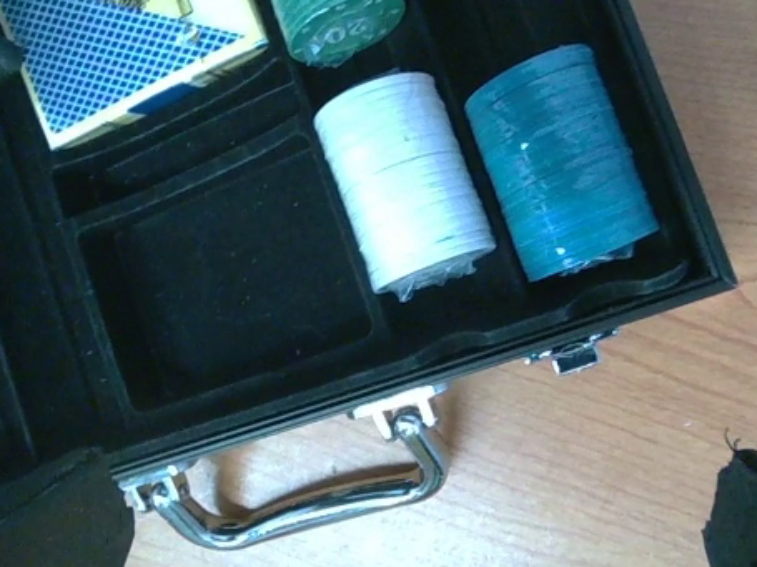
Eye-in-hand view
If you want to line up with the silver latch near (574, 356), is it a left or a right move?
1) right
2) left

1

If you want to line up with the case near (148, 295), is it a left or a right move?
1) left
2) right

1

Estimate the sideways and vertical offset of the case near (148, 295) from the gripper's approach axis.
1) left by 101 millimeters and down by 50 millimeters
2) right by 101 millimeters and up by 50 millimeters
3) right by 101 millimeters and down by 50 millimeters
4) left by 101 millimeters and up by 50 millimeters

1

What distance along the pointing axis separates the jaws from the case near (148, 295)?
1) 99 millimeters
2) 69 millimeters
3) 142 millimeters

3

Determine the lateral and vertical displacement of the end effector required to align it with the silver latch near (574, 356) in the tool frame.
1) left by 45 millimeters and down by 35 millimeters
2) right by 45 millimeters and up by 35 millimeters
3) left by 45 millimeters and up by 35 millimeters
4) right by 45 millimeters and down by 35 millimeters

4

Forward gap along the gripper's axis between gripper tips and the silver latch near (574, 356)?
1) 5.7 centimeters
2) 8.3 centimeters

2

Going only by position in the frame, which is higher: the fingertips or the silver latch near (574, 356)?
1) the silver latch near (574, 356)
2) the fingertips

1

